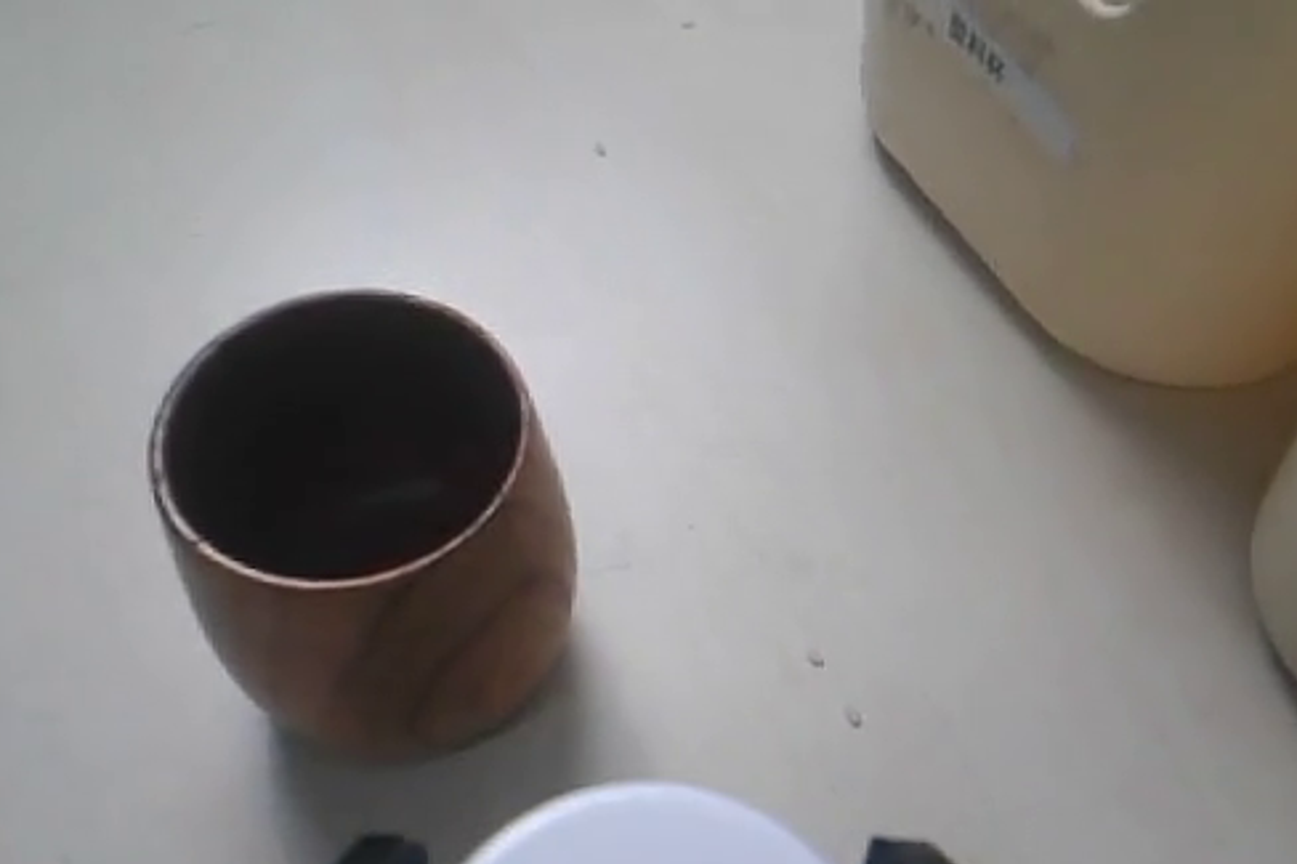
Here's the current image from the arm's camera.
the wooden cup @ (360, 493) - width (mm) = 67
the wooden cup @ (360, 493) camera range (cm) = 27.3
